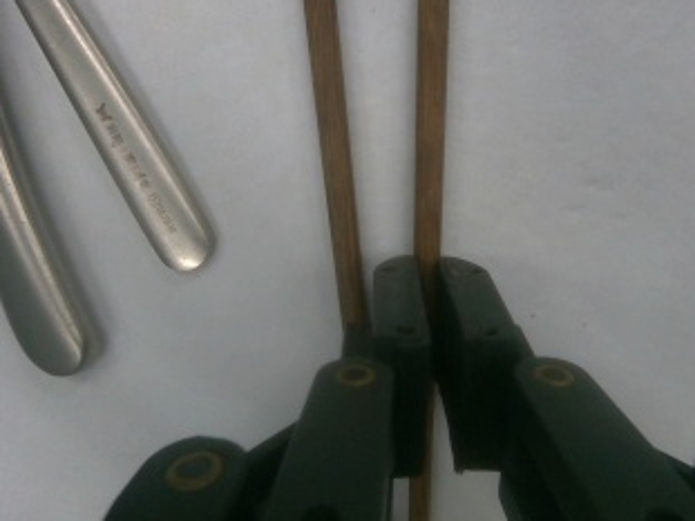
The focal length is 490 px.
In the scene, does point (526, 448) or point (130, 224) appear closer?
point (526, 448)

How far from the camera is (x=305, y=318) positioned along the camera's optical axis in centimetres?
11.4

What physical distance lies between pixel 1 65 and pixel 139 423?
85 millimetres

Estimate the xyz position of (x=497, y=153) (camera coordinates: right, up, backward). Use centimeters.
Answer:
(3.3, 2.3, -10.4)

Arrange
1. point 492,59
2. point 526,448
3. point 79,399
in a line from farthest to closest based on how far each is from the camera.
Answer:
point 79,399 > point 492,59 > point 526,448

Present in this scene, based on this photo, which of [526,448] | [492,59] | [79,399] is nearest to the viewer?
[526,448]

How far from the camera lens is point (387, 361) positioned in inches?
2.69

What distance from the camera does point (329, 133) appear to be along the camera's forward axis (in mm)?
105

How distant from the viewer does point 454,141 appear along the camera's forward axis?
0.105 metres

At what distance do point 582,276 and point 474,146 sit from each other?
3.8 cm

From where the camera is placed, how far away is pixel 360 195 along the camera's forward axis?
10.8 centimetres

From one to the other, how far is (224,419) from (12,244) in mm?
60

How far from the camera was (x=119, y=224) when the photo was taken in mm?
114

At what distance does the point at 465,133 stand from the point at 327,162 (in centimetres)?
3.1

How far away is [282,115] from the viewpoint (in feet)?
0.352

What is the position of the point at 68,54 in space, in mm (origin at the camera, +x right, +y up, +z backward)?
(-58, 43, -105)

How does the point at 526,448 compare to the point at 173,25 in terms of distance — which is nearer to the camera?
the point at 526,448

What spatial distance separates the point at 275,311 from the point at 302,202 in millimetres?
26

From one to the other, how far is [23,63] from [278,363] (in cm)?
8.5

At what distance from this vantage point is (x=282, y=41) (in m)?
0.105

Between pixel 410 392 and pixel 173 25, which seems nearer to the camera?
pixel 410 392

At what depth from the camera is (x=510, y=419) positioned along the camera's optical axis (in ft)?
0.213

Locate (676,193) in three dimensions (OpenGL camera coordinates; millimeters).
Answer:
(73, 15, -102)
